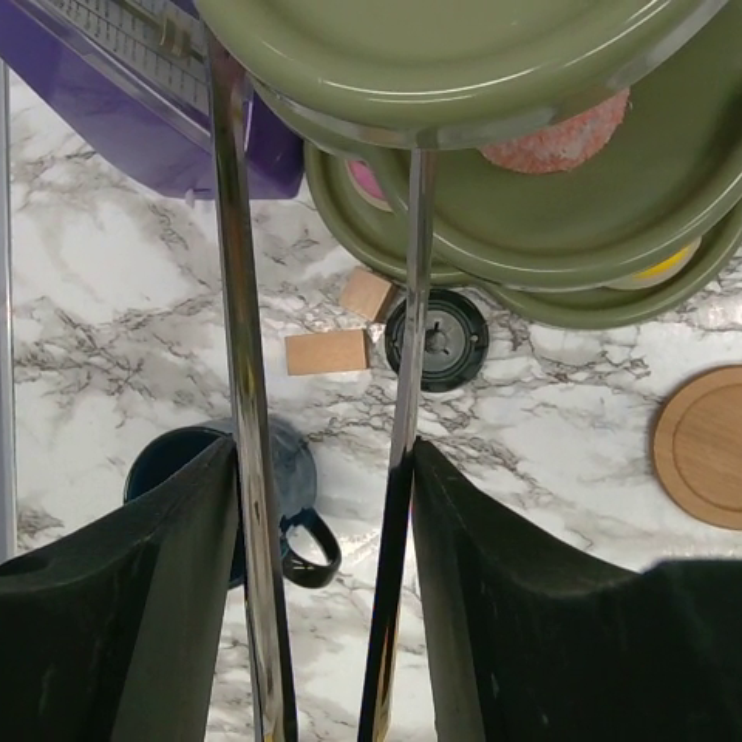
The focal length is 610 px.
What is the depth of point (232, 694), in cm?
41.5
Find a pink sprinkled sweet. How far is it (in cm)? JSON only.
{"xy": [558, 147], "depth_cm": 19.7}
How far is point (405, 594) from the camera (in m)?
0.38
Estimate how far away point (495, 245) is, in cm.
21.2
